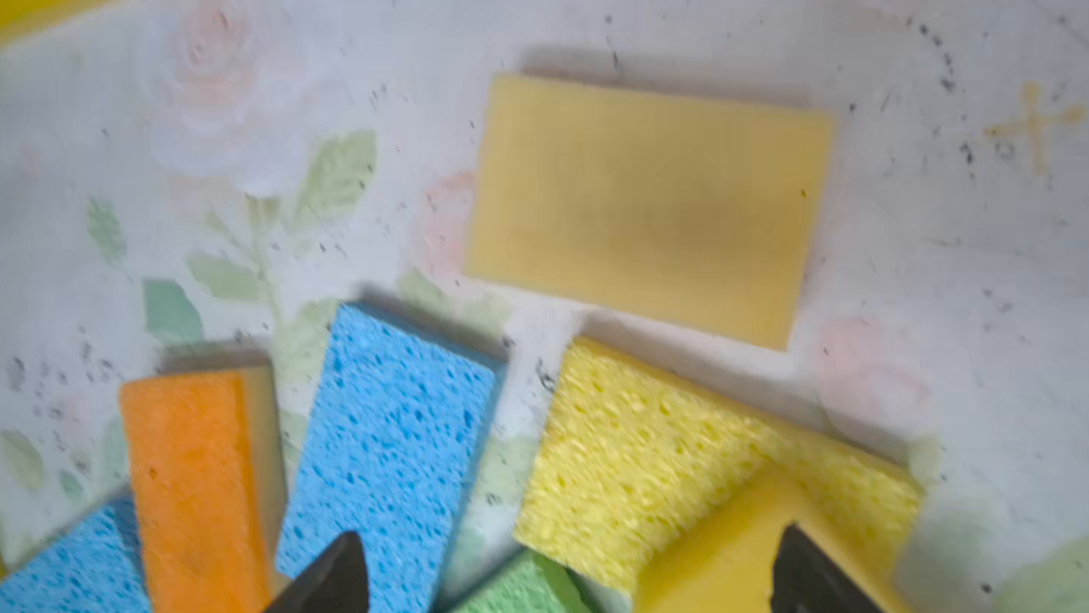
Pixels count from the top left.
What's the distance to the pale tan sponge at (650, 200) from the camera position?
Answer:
Approx. 17.1 cm
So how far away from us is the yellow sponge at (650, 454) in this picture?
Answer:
Approx. 17.6 cm
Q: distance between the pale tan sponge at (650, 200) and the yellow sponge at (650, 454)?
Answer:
Approx. 8.2 cm
